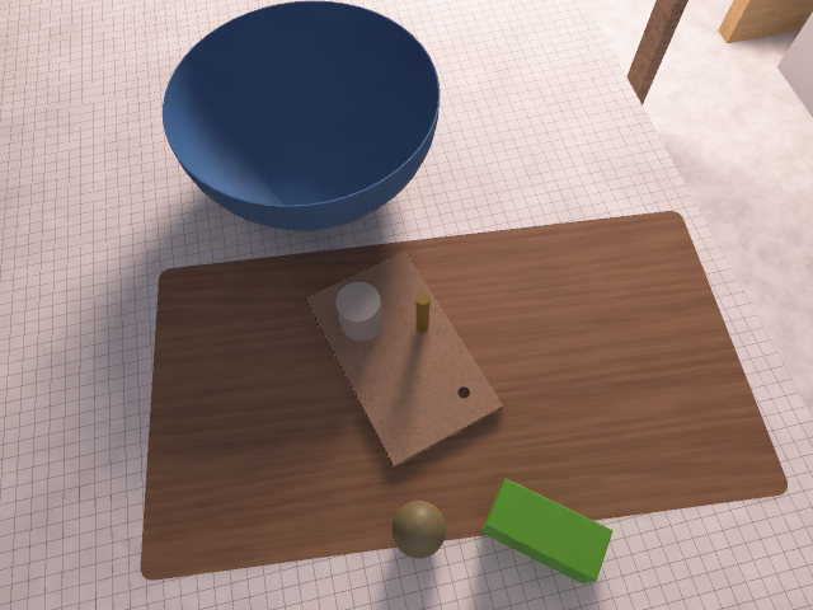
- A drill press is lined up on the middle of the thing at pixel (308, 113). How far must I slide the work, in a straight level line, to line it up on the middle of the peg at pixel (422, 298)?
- 22.2 cm
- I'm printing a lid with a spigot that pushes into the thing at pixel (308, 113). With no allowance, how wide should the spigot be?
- 25.4 cm
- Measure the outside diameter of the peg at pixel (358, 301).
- 3.9 cm
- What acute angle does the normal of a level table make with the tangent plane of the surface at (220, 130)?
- 41°
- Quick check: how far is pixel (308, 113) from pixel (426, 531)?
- 46.5 cm
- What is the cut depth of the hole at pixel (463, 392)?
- 0.8 cm
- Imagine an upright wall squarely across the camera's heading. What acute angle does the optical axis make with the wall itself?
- 27°
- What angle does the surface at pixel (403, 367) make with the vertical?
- 90°
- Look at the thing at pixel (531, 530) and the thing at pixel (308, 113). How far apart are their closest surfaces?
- 25.7 cm
